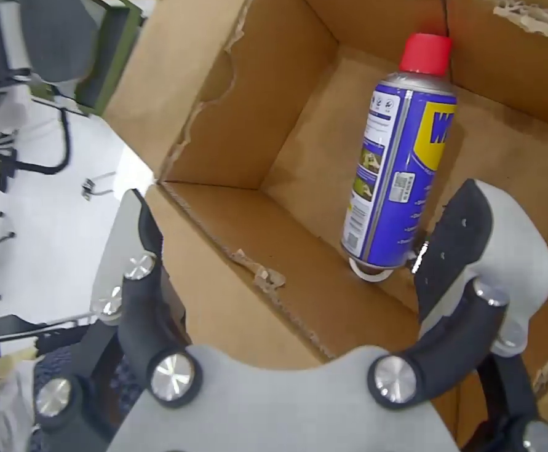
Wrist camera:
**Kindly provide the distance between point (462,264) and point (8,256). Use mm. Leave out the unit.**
3222

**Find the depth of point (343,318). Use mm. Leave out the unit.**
240

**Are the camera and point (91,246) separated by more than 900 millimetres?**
yes

